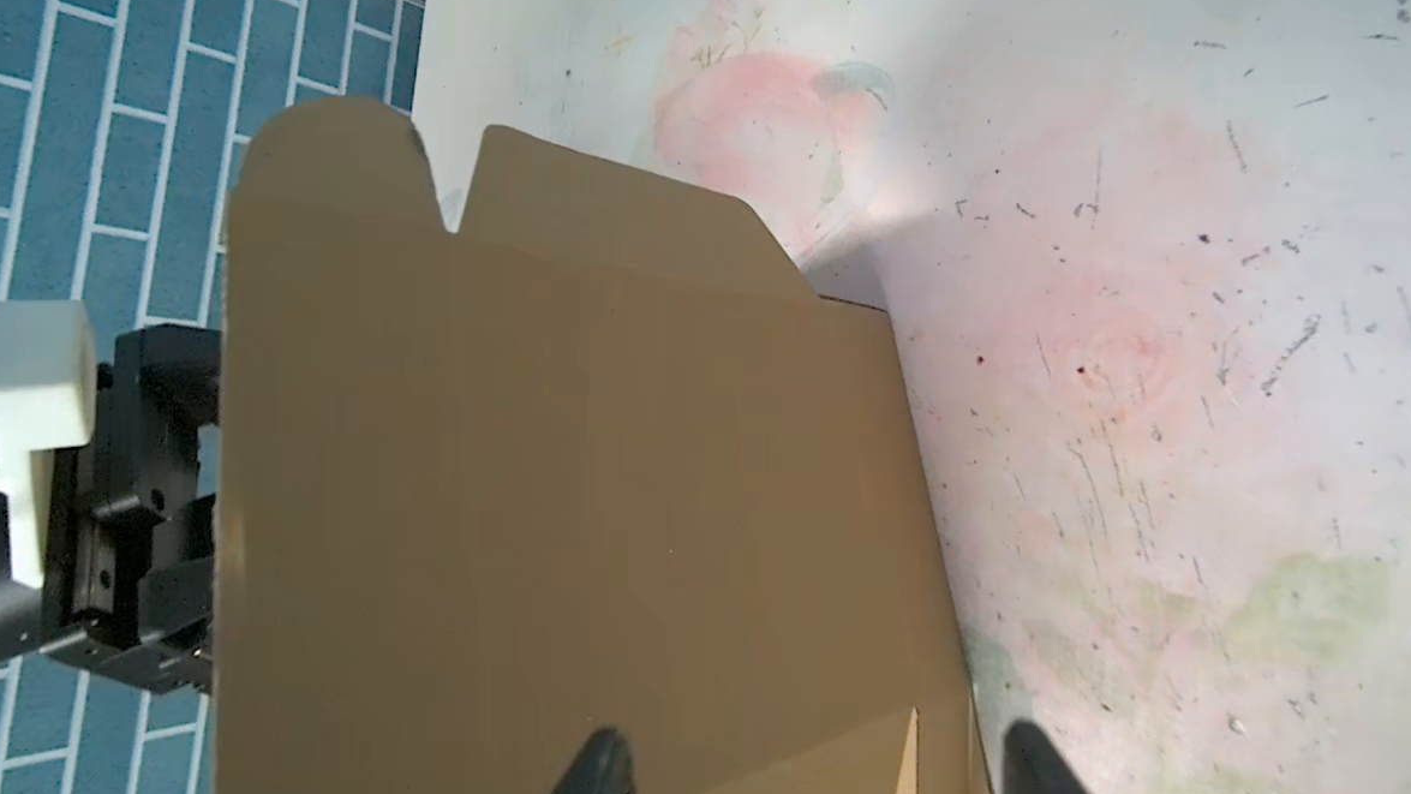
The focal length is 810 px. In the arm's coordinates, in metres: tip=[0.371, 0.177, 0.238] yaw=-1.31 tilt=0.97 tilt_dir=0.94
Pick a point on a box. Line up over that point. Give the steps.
Box: pixel (578, 507)
Spot straight below the gripper: (1274, 602)
Offset right in the image ≈ -0.120 m
Offset up in the image ≈ 0.028 m
Image right, in the arm's axes = (cos(yaw), sin(yaw)) = (cos(-1.31), sin(-1.31)) = (0.258, -0.966)
Image up, in the arm's axes = (-sin(yaw), cos(yaw)) = (0.966, 0.258)
Move = offset right * image right + offset up * image up = -0.120 * (0.258, -0.966) + 0.028 * (0.966, 0.258) = (-0.004, 0.123) m
Target = tip + move = (0.371, 0.177) + (-0.004, 0.123) = (0.367, 0.300) m
Length of the move = sqrt((-0.004)^2 + 0.123^2) = 0.123 m
Lined up before the move (within 0.02 m)? 0.123 >= 0.02, so no
